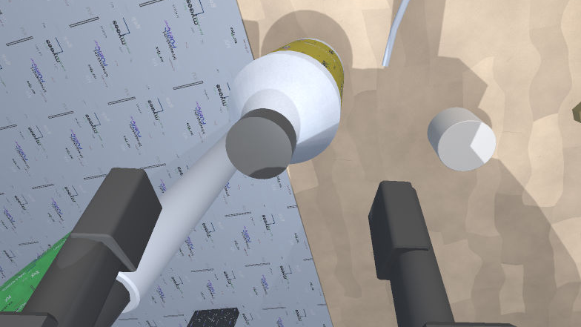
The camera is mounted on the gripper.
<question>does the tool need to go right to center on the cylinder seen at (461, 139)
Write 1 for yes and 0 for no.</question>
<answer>1</answer>
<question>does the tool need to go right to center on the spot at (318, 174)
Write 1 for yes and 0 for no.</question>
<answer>1</answer>
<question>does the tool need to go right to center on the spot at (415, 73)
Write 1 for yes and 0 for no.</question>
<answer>1</answer>
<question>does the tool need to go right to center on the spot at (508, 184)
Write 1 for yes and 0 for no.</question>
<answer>1</answer>
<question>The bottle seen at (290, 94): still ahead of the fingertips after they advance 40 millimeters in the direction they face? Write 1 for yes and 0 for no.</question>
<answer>1</answer>
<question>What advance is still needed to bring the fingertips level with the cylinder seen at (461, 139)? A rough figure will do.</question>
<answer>131 millimeters</answer>
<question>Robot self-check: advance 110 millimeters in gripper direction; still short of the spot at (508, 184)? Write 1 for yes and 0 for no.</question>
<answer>1</answer>
